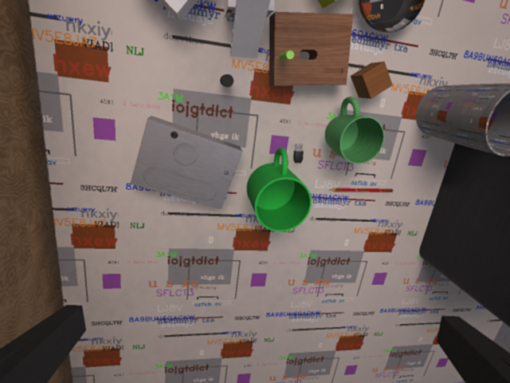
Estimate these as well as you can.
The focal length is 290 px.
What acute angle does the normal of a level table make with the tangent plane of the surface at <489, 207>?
0 degrees.
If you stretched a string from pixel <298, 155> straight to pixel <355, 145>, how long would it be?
10.4 centimetres.
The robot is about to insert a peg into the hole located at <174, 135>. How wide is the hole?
1.1 centimetres.
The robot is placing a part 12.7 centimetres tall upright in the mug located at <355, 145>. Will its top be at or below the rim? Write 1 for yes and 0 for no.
0
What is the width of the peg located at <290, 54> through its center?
1.0 centimetres.
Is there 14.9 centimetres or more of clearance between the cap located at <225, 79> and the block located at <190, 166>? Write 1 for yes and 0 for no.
0
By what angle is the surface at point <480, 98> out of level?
89 degrees.
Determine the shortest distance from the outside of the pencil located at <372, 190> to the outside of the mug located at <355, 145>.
7.0 centimetres.
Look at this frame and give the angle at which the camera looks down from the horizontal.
67 degrees.
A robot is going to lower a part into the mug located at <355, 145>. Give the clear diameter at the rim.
7.1 centimetres.
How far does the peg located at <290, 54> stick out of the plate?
3.9 centimetres.
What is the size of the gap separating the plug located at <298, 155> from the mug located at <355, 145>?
4.2 centimetres.
